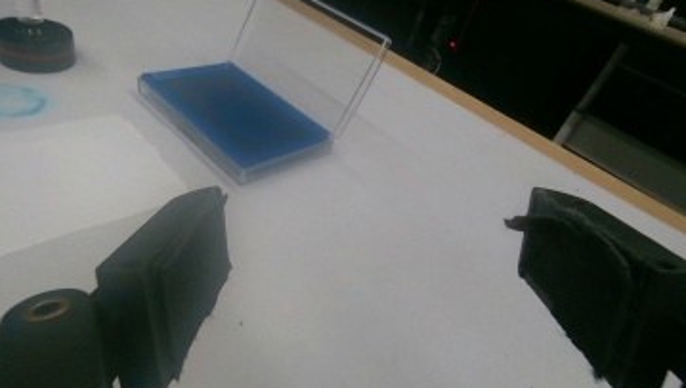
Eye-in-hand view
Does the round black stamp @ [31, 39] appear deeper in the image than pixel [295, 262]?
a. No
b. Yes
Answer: b. Yes
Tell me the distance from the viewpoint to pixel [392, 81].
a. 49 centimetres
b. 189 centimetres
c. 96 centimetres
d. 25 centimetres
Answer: a. 49 centimetres
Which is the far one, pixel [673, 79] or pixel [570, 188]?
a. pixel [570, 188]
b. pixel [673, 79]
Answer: b. pixel [673, 79]
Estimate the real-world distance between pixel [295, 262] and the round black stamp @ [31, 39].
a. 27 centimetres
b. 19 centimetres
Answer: a. 27 centimetres
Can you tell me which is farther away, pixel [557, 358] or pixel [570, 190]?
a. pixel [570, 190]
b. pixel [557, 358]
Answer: a. pixel [570, 190]
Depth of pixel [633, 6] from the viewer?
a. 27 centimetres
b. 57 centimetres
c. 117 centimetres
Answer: c. 117 centimetres
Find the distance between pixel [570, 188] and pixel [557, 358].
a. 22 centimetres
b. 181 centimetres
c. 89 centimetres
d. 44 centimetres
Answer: a. 22 centimetres
